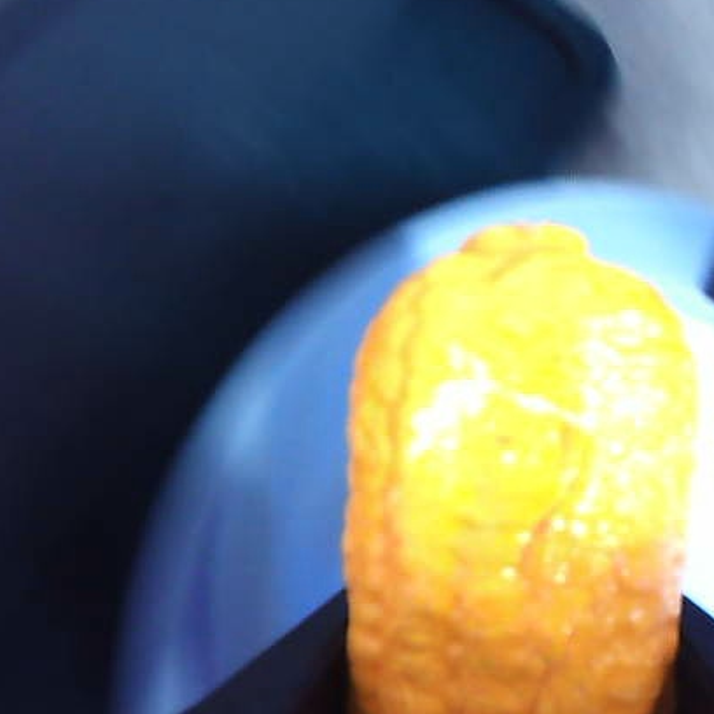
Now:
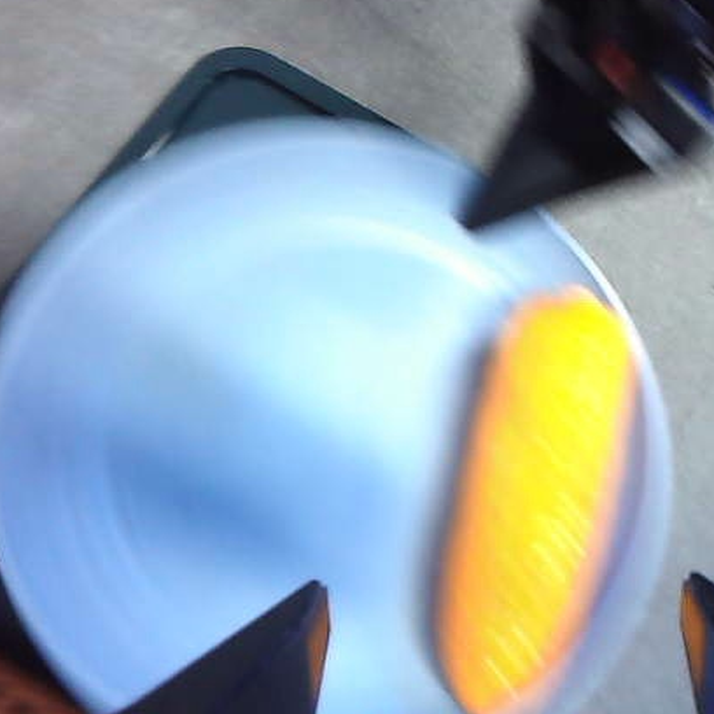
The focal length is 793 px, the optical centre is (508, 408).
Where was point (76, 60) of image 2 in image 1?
out of view
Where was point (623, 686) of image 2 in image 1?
hidden
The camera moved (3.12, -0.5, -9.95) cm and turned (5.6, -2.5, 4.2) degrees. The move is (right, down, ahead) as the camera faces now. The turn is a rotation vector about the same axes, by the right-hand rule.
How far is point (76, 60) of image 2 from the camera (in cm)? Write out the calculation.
Match in image 1: out of view, so can't triangulate
Depth ~ 36.4 cm
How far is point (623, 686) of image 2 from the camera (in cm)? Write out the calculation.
Match in image 1: hidden, so can't triangulate
Depth ~ 32.5 cm
